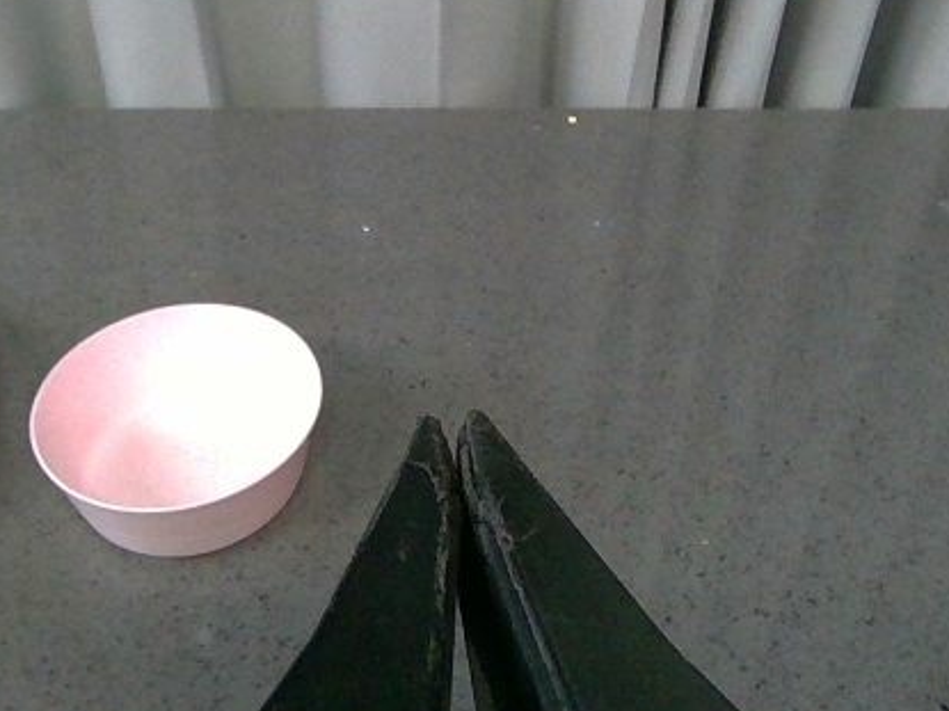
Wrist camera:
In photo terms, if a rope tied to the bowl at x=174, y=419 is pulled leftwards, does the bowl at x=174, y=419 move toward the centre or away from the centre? Away from the centre
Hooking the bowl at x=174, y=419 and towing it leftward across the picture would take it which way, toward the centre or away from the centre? Away from the centre
